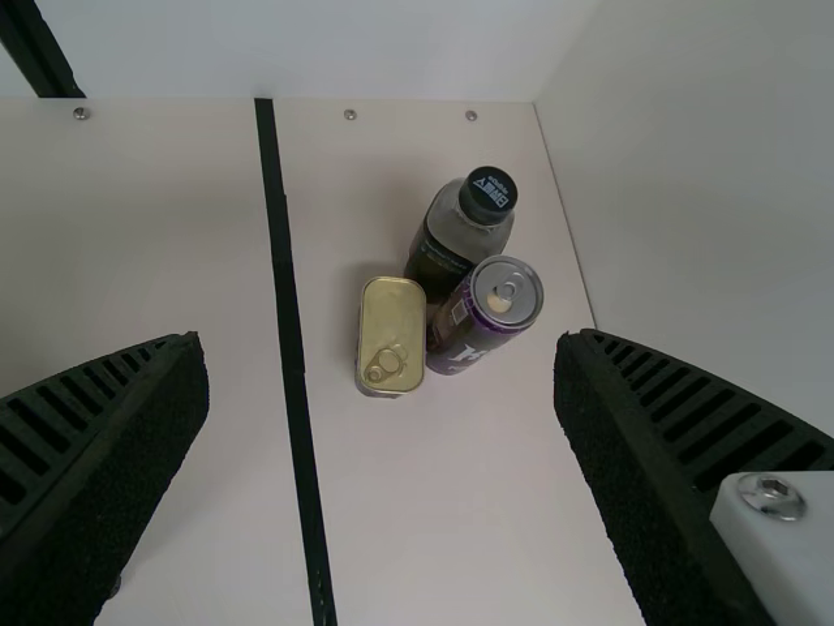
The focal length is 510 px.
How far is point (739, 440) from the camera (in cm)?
7.1
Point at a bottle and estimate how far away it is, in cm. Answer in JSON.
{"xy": [467, 224], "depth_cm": 37.9}
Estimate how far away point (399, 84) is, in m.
0.551
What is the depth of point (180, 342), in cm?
10.3
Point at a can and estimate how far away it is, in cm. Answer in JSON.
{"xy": [497, 303], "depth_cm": 35.2}
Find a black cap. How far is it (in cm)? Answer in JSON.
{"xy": [488, 194], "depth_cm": 35.9}
